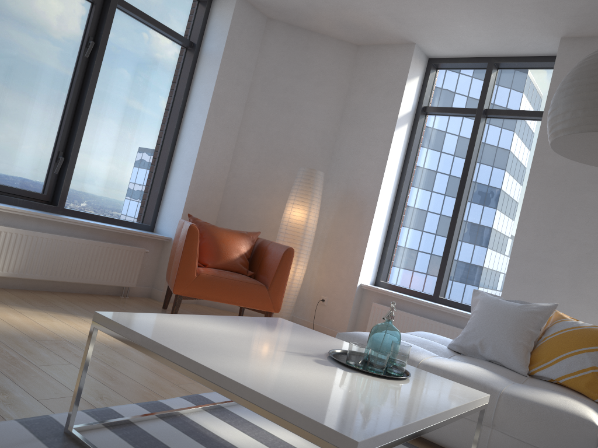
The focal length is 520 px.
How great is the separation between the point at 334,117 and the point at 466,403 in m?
3.99

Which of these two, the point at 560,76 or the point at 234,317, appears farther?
the point at 560,76

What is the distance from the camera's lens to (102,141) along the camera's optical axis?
4.59 meters

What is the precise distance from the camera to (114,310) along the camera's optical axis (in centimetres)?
400

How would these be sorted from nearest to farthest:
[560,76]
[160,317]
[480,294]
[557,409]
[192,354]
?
[192,354], [160,317], [557,409], [480,294], [560,76]

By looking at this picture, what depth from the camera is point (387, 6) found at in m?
4.46

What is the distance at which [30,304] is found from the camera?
352cm

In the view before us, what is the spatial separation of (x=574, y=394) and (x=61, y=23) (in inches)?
172

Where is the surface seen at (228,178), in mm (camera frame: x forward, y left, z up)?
(5232, 717, 457)

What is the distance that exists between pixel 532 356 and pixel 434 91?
127 inches

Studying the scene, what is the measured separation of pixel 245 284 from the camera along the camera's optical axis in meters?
4.01

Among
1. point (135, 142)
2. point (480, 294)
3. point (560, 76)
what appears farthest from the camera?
point (135, 142)

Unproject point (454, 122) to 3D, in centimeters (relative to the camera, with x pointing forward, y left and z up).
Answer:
(517, -155, 102)

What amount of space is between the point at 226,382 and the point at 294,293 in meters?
3.44

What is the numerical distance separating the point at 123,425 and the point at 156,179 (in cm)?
340

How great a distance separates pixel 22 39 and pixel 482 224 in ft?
13.7

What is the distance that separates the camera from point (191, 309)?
189 inches

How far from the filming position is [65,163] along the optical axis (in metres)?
4.28

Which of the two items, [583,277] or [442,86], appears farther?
[442,86]

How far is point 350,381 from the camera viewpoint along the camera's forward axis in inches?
67.8

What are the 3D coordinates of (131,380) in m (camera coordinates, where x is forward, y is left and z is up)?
(2.53, 0.82, -0.77)

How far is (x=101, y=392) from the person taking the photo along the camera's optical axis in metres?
2.29
